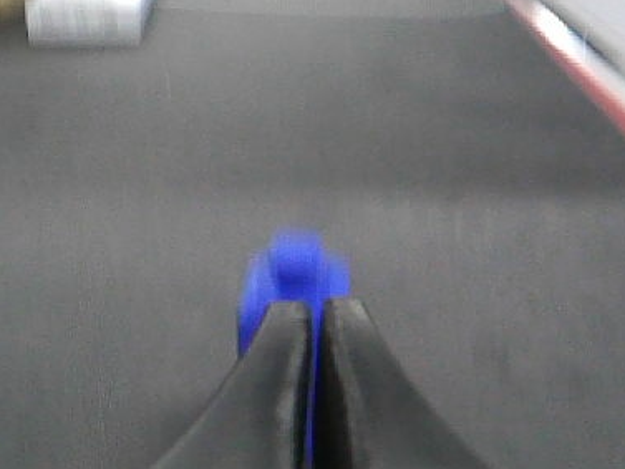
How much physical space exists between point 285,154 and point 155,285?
0.236m

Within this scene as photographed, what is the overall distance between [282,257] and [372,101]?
0.517 m

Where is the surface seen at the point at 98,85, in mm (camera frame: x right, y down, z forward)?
(-228, -159, 868)

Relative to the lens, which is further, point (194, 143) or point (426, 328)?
point (194, 143)

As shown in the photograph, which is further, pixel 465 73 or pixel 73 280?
pixel 465 73

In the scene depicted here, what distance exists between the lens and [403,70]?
94.7cm

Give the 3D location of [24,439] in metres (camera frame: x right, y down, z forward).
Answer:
(-0.129, 0.091, 0.381)

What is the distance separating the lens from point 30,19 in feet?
3.370

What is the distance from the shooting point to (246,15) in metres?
1.197

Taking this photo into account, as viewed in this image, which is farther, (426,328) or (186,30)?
(186,30)

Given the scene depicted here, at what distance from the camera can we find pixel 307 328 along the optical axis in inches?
4.58

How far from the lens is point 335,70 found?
0.944m

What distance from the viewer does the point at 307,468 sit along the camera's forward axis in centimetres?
9.3

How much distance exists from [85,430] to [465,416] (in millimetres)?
176

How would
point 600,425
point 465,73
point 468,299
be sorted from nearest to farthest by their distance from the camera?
point 600,425 < point 468,299 < point 465,73

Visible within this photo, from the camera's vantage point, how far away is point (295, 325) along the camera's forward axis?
11.6 centimetres

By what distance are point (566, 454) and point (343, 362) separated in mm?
304

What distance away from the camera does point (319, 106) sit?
825 mm

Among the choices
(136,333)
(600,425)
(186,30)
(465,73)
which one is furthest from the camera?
(186,30)

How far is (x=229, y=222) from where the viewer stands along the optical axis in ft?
1.910

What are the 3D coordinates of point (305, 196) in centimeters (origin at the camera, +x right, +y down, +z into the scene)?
(-0.5, -2.9, 62.6)

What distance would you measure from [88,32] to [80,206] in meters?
0.511

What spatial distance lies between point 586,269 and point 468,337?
0.391ft
